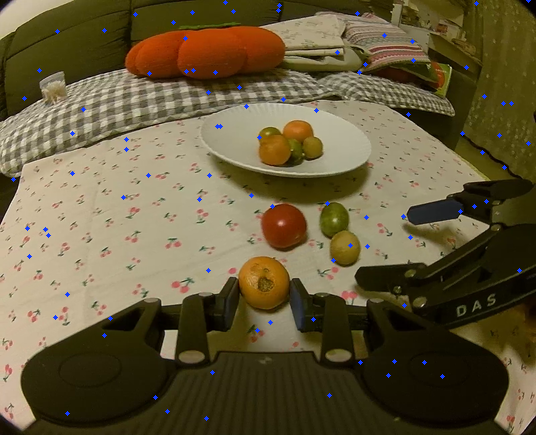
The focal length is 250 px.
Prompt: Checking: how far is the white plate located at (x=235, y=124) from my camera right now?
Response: about 325 mm

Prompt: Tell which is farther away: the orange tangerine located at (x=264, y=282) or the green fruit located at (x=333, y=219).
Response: the green fruit

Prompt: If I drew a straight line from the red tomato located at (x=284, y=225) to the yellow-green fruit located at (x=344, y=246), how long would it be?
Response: about 51 mm

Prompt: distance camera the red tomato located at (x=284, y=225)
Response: about 194 mm

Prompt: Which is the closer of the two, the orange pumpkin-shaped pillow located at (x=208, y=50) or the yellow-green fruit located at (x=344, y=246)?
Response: the yellow-green fruit

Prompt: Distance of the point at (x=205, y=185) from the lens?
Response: about 264 mm

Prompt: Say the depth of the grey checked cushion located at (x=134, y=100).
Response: about 357 mm

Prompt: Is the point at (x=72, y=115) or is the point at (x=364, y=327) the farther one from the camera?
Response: the point at (x=72, y=115)

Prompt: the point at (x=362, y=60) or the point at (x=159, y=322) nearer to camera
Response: the point at (x=159, y=322)

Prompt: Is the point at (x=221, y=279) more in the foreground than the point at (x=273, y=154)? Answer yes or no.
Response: yes

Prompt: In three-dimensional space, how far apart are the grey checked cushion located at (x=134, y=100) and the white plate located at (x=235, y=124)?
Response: about 207 mm

